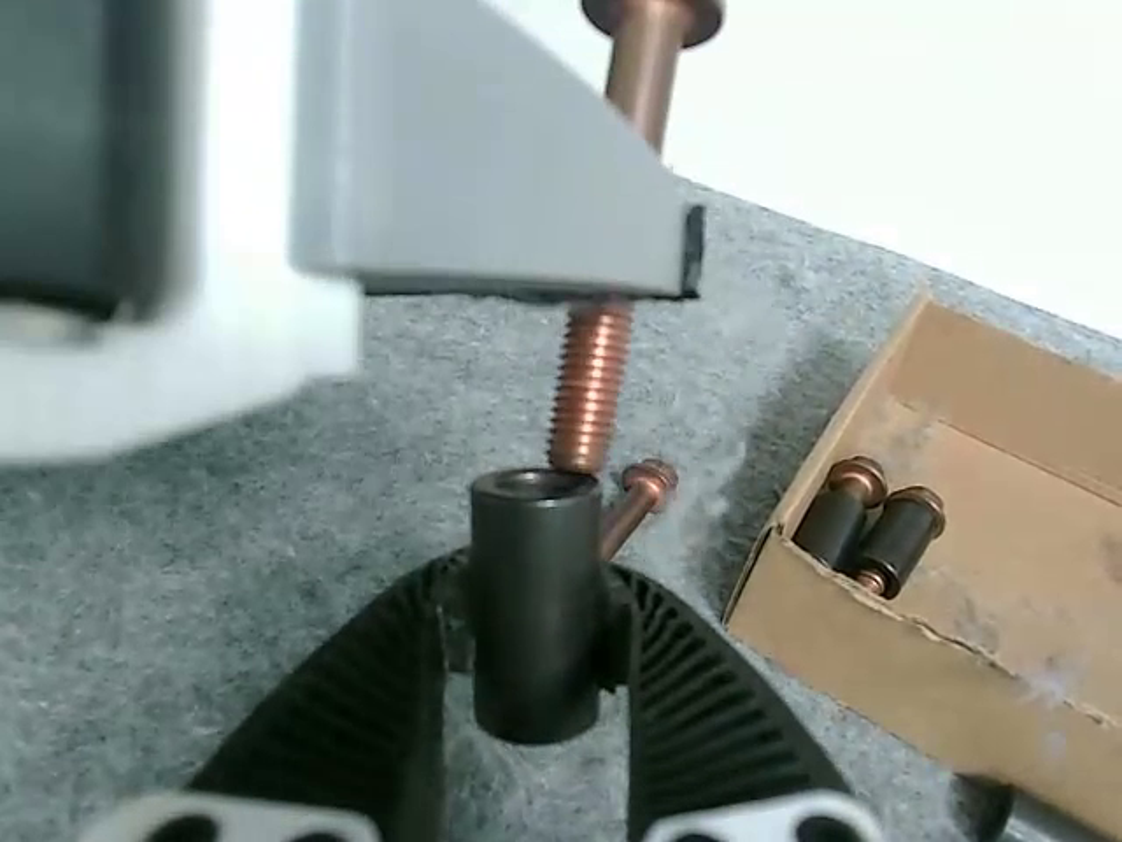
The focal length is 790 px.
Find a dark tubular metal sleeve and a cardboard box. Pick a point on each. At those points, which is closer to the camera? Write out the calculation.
Dark tubular metal sleeve: at (535, 577), depth ≈ 10.5 cm
Cardboard box: at (991, 667), depth ≈ 19.1 cm
Comparison: 10.5 < 19.1
Closer to the camera: dark tubular metal sleeve
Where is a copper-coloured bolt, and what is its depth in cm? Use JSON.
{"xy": [649, 481], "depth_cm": 26.6}
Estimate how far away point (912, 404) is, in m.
0.34
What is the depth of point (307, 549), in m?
0.23
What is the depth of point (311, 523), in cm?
24.1
